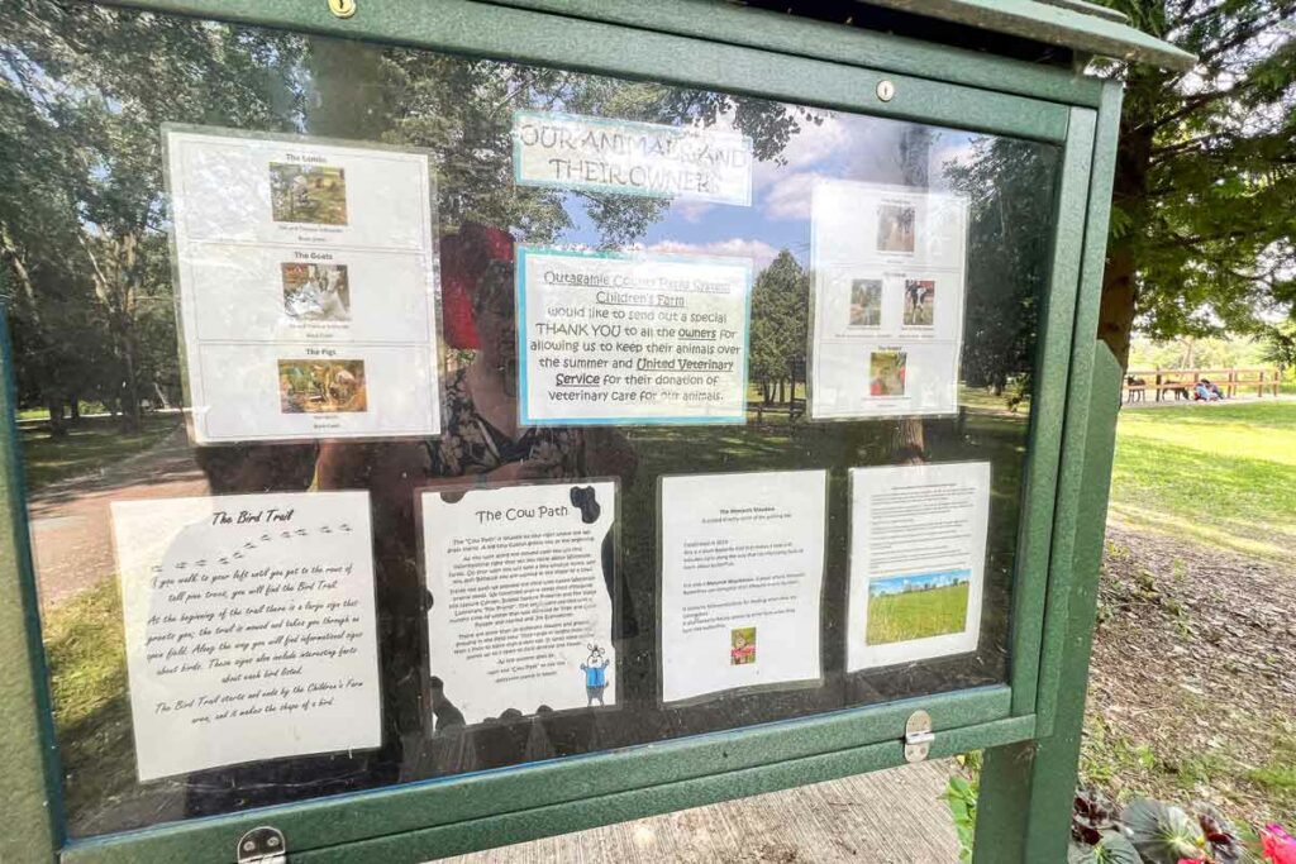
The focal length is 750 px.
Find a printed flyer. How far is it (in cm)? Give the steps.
Pixel: (305, 286)
Endpoints: (243, 133), (355, 437)
Apparent span = √((355 − 243)² + (437 − 133)²) = 324 px
Physical span ≈ 32.1 cm
Depth = focal length × physical span / apparent span = 750 × 32.1 / 324 = 74.3 cm
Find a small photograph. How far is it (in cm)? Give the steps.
Pixel: (918, 606)
Endpoints: (868, 619), (967, 592)
Apparent span = √((967 − 868)² + (619 − 592)²) = 103 px
Physical span ≈ 13.1 cm
Depth = focal length × physical span / apparent span = 750 × 13.1 / 103 = 95.4 cm
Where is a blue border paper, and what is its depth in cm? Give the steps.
Pixel: (623, 256)
Endpoints: (519, 335), (749, 335)
Apparent span = 749 − 519 = 230 px
Physical span ≈ 24.5 cm
Depth = focal length × physical span / apparent span = 750 × 24.5 / 230 = 79.9 cm
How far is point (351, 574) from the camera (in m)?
0.783
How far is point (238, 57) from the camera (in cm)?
71.9
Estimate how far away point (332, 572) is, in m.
0.779
